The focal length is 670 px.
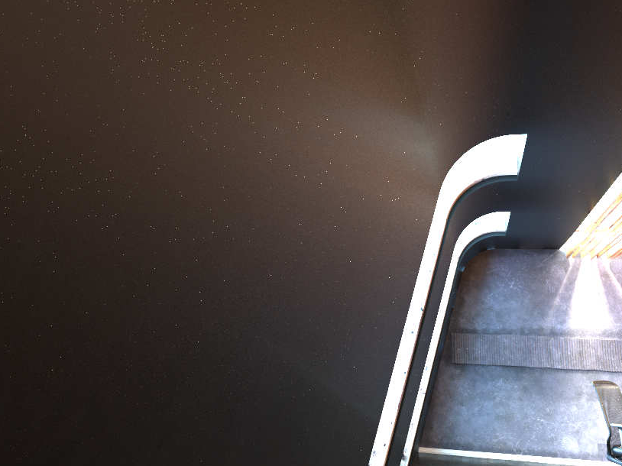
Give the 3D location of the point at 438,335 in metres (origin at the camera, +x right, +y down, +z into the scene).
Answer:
(1.73, 1.36, 9.45)

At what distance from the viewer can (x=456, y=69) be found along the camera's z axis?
11.4 feet

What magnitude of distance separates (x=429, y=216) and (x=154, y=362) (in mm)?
3712

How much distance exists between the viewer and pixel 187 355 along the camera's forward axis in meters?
1.41

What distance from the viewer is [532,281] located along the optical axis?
427 inches

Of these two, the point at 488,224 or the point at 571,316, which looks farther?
the point at 571,316

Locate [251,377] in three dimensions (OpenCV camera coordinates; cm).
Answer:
(-16, 37, 185)

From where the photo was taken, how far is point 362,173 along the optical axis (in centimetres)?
246

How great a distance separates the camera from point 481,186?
254 inches

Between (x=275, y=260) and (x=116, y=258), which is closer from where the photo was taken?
(x=116, y=258)

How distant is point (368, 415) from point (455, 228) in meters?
3.37

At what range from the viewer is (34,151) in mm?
795

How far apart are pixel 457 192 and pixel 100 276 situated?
564 cm

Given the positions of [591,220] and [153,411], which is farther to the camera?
[591,220]

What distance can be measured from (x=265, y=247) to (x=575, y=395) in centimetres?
995

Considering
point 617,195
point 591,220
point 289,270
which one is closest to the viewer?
point 289,270

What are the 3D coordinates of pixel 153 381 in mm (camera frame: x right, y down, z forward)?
(-288, 266, 1295)

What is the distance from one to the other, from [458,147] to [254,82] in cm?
364

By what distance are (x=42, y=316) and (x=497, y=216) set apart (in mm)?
10598

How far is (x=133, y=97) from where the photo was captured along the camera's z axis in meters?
0.95

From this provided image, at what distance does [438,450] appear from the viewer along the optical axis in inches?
426

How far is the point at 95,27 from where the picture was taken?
32.4 inches

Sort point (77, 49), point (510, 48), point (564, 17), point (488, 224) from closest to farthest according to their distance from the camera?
point (77, 49) → point (564, 17) → point (510, 48) → point (488, 224)
